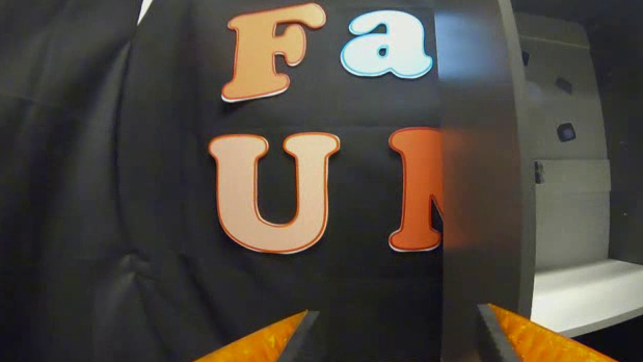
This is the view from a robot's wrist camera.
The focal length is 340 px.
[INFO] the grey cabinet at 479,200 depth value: 38.8 cm
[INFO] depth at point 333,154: 76.9 cm
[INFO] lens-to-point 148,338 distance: 73.5 cm
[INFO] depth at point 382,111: 76.6 cm
